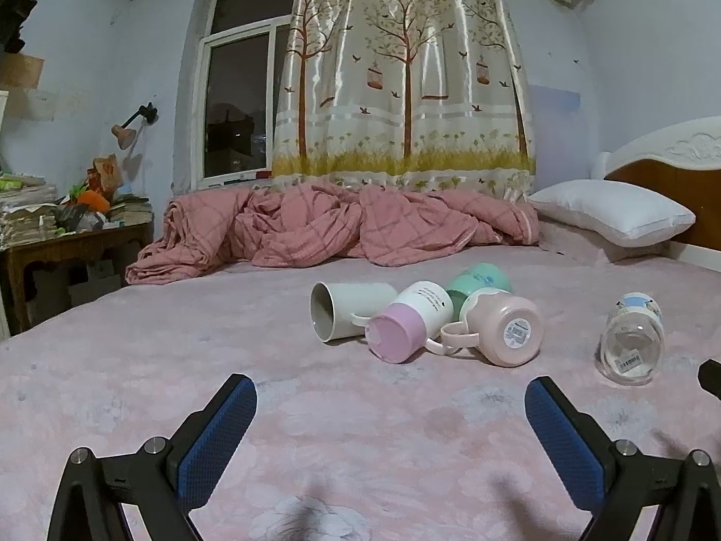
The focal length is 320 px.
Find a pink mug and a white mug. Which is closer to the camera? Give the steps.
Pink mug: pixel (504, 328), depth: about 31.9 cm
White mug: pixel (346, 312), depth: about 39.4 cm
Depths: 31.9 < 39.4
Closer to the camera: pink mug
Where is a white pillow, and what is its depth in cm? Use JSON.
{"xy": [613, 211], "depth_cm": 75.4}
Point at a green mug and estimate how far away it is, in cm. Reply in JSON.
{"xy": [481, 281], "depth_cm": 42.3}
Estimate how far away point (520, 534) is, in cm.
11.8
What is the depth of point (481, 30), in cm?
105.8
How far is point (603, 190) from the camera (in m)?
0.838
